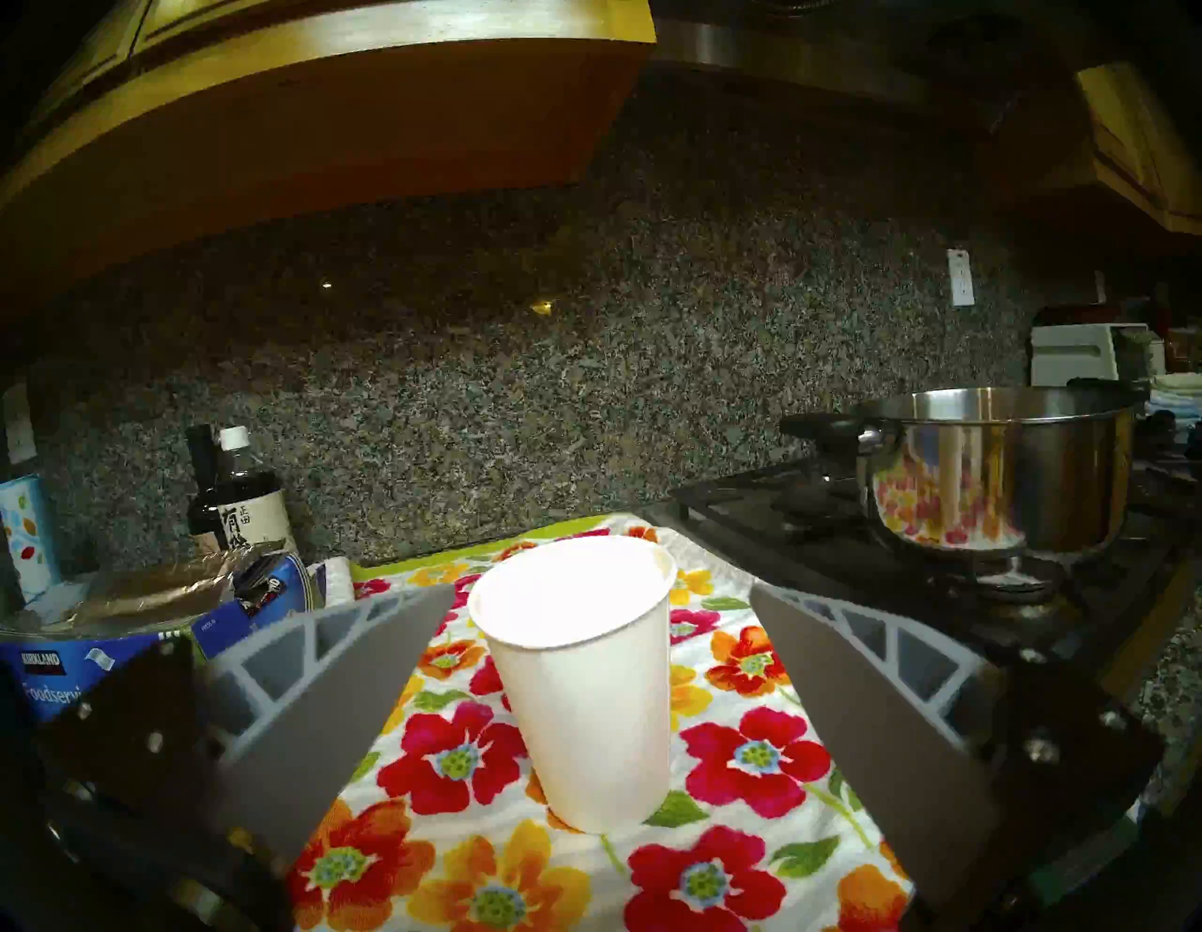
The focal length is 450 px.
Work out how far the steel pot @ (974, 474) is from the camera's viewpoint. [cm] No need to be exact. 23cm.
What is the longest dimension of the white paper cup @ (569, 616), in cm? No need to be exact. 12cm.
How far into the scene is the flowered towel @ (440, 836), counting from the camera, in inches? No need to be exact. 7in.
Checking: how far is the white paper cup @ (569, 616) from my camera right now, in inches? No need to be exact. 8in.
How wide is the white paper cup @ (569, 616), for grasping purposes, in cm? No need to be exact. 6cm.
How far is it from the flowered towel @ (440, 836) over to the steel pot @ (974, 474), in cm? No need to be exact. 33cm.
